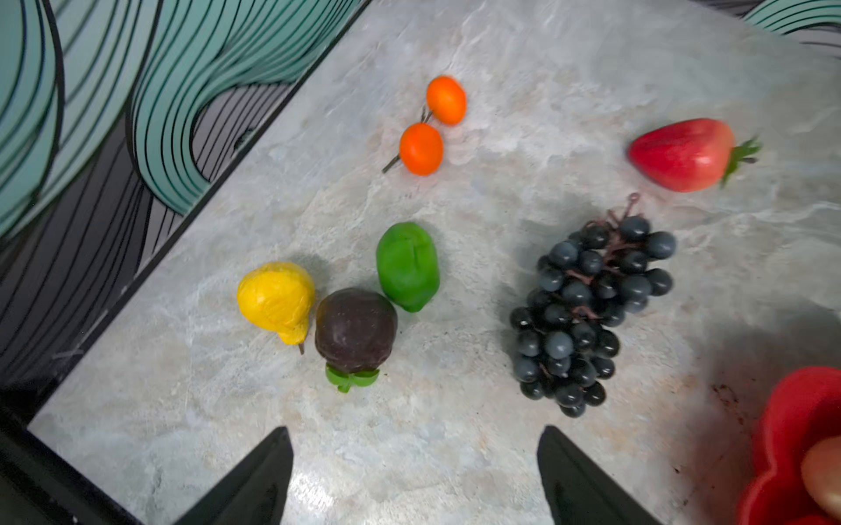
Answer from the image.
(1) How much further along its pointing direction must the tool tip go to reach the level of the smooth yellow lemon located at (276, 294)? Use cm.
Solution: 11.5
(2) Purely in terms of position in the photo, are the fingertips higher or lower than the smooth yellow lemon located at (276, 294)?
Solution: lower
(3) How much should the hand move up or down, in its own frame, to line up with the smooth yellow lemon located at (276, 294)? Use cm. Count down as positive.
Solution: 2.1
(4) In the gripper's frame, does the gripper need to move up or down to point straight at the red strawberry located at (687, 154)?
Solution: up
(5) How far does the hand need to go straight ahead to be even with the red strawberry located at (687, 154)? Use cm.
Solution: 20.4
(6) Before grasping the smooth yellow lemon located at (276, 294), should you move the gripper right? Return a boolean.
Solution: false
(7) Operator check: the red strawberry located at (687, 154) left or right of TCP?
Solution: right
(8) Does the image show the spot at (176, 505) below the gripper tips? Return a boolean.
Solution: true
